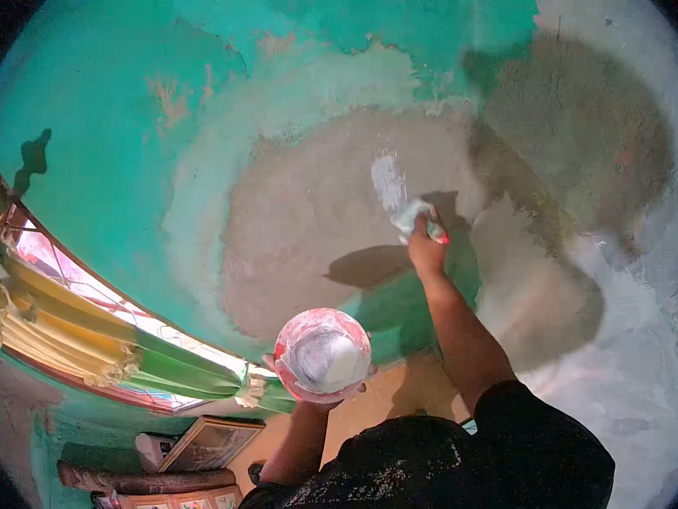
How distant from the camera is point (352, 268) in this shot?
64.4cm

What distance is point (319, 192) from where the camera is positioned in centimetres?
42.8

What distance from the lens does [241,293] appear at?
53.1 cm

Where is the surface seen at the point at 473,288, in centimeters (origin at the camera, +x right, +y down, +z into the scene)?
(42.8, 10.4, 74.5)

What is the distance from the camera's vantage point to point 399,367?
5.360ft

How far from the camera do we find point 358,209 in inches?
19.60

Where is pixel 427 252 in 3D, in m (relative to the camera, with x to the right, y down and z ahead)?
(0.143, -0.003, 0.407)

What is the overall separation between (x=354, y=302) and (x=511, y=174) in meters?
0.551

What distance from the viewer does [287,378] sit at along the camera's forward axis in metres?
0.367

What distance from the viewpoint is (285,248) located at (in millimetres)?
492

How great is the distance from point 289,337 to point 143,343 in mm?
411

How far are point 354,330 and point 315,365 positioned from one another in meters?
0.086

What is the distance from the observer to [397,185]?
1.601 feet

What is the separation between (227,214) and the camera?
15.04 inches

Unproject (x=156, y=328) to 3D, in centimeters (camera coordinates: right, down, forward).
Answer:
(-50.1, 19.5, 56.5)
